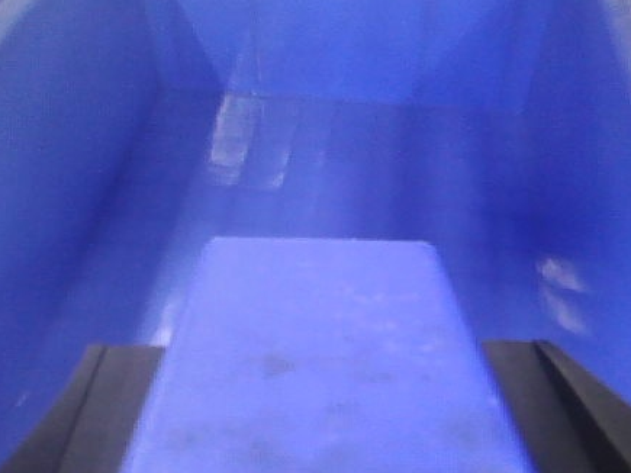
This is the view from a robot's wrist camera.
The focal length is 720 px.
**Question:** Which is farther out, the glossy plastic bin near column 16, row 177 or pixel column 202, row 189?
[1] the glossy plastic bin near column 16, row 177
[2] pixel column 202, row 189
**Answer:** 2

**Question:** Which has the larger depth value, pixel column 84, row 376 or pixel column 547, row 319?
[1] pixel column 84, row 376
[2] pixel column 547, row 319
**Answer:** 2

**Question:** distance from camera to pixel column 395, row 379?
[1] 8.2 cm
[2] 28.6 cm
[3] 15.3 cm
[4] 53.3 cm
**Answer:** 1

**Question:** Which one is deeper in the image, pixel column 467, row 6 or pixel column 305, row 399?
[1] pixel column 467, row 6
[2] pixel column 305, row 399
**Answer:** 1

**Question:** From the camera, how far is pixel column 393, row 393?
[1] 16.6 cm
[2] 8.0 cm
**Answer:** 2

